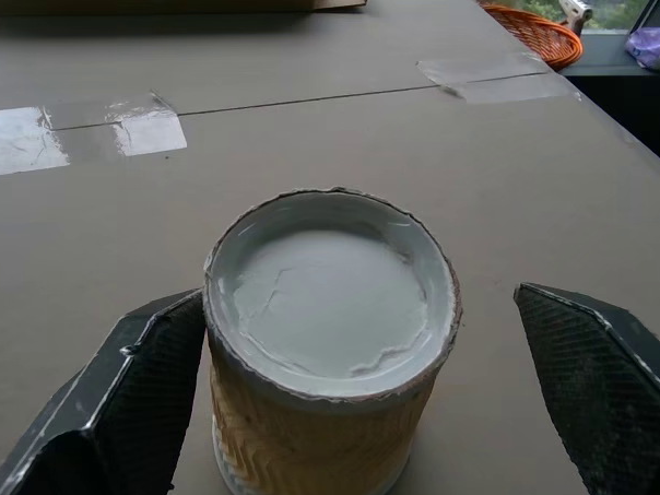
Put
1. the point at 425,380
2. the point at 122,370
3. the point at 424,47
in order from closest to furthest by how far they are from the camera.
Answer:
the point at 122,370 < the point at 425,380 < the point at 424,47

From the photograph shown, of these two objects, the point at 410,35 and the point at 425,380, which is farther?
the point at 410,35

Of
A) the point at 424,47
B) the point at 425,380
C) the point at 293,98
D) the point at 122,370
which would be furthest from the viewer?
the point at 424,47

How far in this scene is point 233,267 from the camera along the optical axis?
8.8 cm

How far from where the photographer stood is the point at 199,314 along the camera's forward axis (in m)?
0.10

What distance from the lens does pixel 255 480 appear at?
0.346ft

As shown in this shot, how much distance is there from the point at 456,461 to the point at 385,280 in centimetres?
5.9

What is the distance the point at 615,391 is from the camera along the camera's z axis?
0.219 ft

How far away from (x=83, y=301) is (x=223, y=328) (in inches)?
4.34

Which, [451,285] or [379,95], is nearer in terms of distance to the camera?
[451,285]

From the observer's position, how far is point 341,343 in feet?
0.27

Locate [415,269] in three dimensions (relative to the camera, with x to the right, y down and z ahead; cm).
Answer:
(1.9, 0.5, 9.4)

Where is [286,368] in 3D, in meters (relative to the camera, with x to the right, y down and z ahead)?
(-0.008, 0.022, 0.076)

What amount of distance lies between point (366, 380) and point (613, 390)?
0.131 ft

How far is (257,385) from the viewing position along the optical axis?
0.254 ft

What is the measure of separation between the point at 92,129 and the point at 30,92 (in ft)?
0.20

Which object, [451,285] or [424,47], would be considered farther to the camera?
[424,47]

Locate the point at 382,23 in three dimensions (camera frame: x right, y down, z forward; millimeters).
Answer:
(43, -181, 347)

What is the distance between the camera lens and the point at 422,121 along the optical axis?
0.26 metres

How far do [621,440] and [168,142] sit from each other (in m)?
0.23

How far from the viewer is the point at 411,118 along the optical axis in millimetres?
262

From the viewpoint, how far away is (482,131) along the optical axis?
0.862 feet

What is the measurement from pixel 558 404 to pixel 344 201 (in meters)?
0.06
